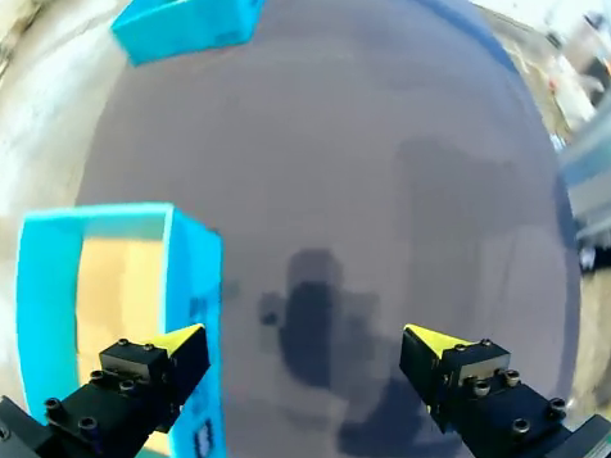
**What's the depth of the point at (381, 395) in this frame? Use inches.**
Around 11.8 inches.

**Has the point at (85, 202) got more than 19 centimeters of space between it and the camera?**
yes

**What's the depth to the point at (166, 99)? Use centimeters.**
It's about 42.8 centimeters away.

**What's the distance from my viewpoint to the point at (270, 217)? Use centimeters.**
Approximately 36.2 centimeters.

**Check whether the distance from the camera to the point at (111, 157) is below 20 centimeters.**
no

